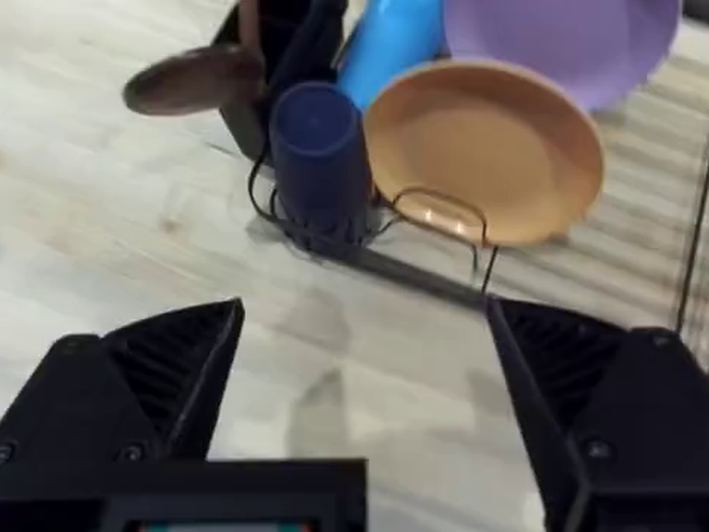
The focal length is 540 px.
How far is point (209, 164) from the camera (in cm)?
48.4
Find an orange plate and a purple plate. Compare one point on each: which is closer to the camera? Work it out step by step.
Orange plate: at (480, 138), depth: about 39.1 cm
Purple plate: at (593, 43), depth: about 44.3 cm
Depths: 39.1 < 44.3
Closer: orange plate
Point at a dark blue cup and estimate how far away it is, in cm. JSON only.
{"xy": [316, 135], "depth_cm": 32.0}
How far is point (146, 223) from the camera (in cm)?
46.5
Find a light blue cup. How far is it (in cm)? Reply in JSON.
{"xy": [399, 31], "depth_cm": 43.3}
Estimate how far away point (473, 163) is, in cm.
41.0
